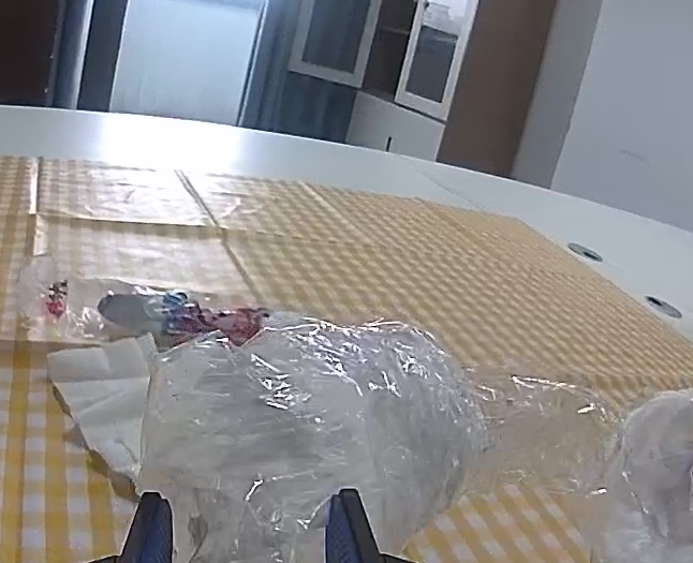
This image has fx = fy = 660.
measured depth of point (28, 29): 2.144 meters
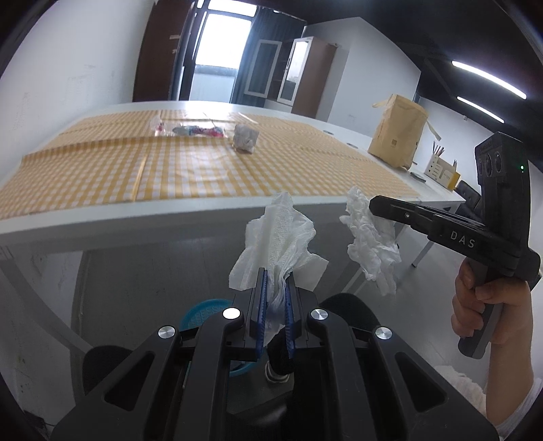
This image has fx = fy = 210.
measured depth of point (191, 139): 0.436 meters
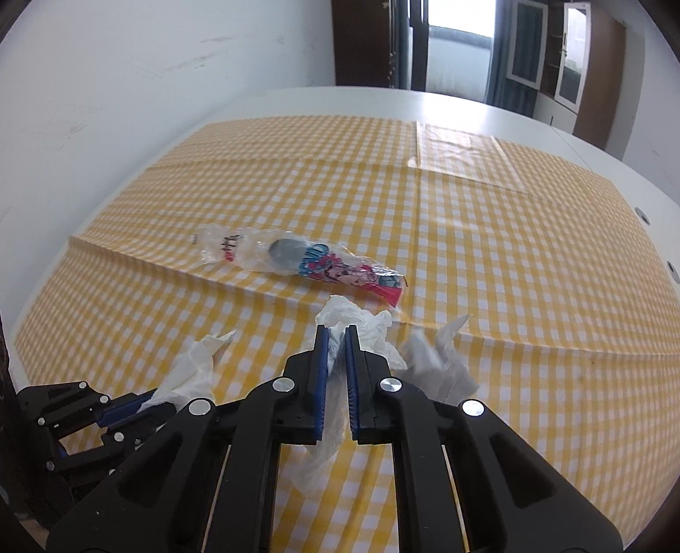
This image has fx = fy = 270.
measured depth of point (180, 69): 0.526 meters
